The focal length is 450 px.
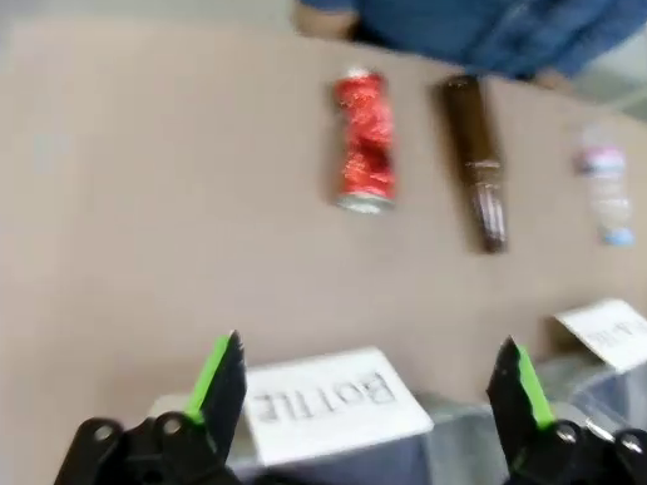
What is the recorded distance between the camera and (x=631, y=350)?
16.33 inches

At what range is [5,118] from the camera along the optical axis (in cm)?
33.3

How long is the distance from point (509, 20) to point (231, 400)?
52.0 centimetres

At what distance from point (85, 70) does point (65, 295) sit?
0.675 ft

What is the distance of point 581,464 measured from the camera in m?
0.083

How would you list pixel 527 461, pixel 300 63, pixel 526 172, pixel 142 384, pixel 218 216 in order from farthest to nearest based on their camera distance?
1. pixel 526 172
2. pixel 300 63
3. pixel 218 216
4. pixel 142 384
5. pixel 527 461

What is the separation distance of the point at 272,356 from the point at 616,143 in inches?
24.37

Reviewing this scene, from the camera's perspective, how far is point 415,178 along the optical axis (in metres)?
0.462

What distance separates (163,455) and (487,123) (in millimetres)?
454

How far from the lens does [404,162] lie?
1.513 ft

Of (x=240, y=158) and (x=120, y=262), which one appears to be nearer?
(x=120, y=262)

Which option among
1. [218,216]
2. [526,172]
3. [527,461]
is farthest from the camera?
[526,172]

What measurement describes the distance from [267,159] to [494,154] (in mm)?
235

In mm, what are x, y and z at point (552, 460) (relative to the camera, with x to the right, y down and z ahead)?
(50, 48, 83)

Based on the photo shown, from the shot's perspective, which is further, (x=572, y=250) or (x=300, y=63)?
(x=572, y=250)

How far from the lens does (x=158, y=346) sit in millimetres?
355

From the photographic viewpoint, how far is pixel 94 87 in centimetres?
36.6

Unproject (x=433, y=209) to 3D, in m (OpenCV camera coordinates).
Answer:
(0.114, -0.034, 0.463)

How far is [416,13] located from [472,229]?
0.264m

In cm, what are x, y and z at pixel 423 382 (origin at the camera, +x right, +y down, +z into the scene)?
(9.8, 13.8, 42.6)

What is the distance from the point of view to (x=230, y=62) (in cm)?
41.4

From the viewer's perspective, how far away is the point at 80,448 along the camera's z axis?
0.084 m

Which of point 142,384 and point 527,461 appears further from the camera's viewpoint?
point 142,384
